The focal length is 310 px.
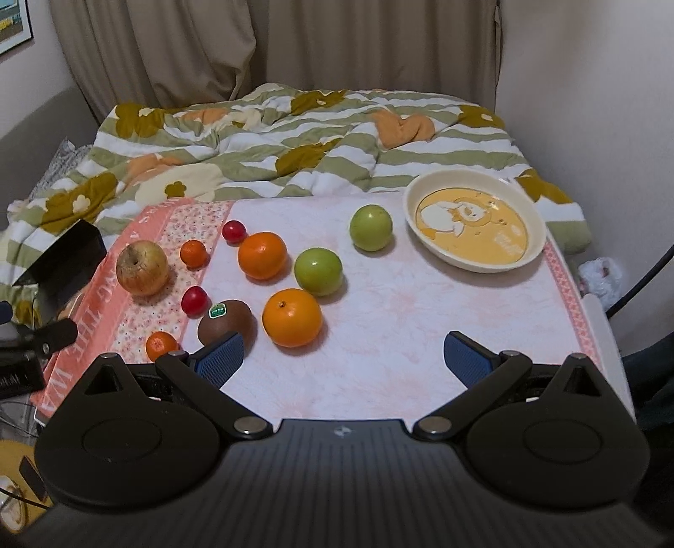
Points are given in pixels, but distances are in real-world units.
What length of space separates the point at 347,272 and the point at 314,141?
2.282ft

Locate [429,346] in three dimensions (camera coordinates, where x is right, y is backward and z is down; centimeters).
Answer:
(8.7, -29.8, 8.7)

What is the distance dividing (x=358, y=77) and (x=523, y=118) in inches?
30.63

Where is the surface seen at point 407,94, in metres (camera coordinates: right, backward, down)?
(0.281, -1.189, -0.697)

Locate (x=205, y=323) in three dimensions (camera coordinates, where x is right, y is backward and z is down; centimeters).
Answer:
(-13.4, -28.6, 6.3)

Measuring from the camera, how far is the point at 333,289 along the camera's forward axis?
0.329 m

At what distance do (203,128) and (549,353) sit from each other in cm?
121.0

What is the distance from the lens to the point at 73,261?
0.672m

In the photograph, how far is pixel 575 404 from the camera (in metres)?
0.052

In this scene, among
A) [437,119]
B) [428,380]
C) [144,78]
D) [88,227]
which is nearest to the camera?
[428,380]

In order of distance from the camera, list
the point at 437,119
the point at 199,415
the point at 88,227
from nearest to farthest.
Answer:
the point at 199,415, the point at 88,227, the point at 437,119

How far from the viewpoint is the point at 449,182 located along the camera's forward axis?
1.475 ft

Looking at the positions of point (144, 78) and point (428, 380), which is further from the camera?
point (144, 78)

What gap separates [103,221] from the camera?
0.774 meters

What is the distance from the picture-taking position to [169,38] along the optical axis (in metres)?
0.993

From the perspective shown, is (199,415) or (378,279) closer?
(199,415)

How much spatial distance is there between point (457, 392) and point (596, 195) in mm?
816

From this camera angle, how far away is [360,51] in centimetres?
121.9

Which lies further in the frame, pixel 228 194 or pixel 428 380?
pixel 228 194

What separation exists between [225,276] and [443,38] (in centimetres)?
144.5

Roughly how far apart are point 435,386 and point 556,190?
570 mm

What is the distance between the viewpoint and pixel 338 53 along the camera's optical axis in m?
1.236

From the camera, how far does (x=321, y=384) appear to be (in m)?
0.280
